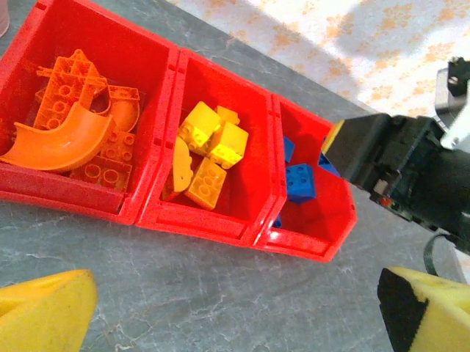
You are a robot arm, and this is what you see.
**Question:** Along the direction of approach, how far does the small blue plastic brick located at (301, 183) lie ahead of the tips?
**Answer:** about 27.2 centimetres

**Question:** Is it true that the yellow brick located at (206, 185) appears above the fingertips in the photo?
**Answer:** yes

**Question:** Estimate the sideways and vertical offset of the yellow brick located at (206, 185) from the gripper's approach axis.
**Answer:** left 3.1 centimetres, down 7.0 centimetres

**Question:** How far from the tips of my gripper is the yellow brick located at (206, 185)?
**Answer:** about 21.7 centimetres

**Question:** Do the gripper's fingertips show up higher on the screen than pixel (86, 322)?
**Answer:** yes

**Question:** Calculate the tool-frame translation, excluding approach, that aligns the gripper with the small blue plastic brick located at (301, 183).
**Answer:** right 8.7 centimetres, down 10.3 centimetres

